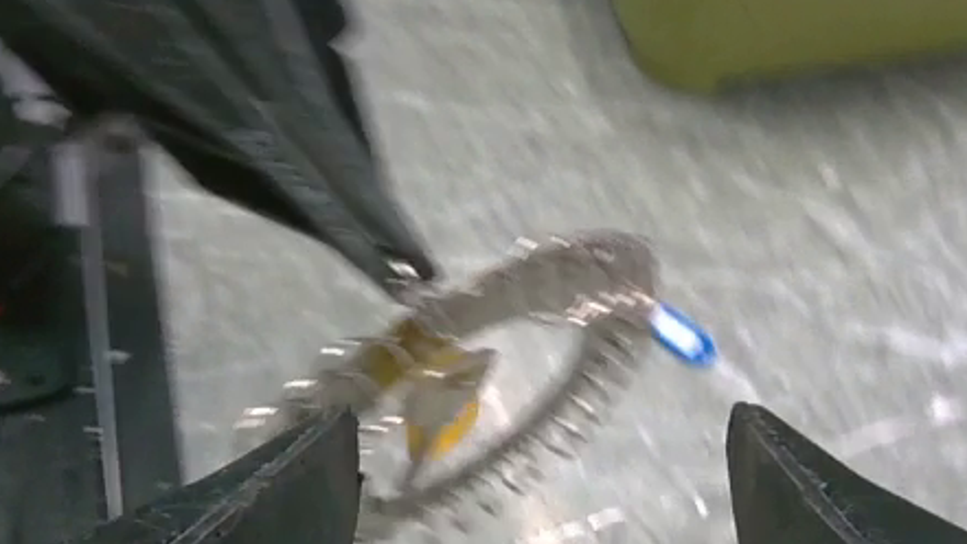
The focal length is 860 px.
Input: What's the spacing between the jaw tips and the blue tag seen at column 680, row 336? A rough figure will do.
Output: approx. 367 millimeters
